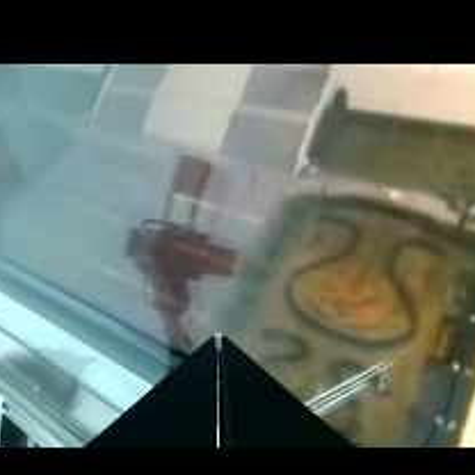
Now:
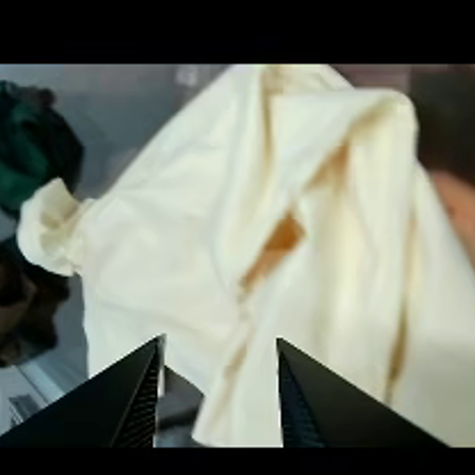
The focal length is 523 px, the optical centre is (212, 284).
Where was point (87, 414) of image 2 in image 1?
on the gripper
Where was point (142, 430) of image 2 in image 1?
on the gripper
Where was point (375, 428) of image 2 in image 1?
on the gripper
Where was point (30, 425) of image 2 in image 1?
on the gripper
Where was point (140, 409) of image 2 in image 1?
on the gripper
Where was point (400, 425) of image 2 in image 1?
on the gripper
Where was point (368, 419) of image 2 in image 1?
on the gripper
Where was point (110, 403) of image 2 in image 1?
on the gripper
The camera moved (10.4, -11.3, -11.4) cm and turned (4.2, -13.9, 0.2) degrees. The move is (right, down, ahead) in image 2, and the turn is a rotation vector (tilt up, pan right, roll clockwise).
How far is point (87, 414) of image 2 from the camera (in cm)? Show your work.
Match in image 1: it moves with the camera, so can't triangulate
Estimated depth ≈ 13.3 cm
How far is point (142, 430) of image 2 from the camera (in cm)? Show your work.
Match in image 1: it moves with the camera, so can't triangulate
Estimated depth ≈ 17.0 cm
